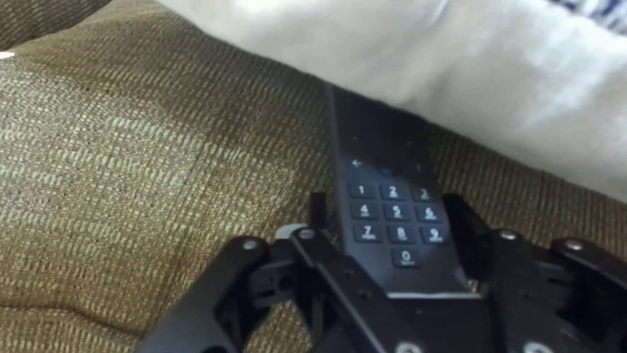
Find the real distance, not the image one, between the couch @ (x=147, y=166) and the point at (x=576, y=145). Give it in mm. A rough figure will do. 178
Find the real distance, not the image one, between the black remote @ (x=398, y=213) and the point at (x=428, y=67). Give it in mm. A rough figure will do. 59
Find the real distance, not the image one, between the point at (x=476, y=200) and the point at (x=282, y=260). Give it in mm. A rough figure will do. 109
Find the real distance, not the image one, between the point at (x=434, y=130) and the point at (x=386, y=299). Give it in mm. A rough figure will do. 122
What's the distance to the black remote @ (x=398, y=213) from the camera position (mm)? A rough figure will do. 141
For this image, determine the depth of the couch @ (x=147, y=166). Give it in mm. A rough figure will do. 182
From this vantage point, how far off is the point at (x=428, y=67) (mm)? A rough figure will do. 104
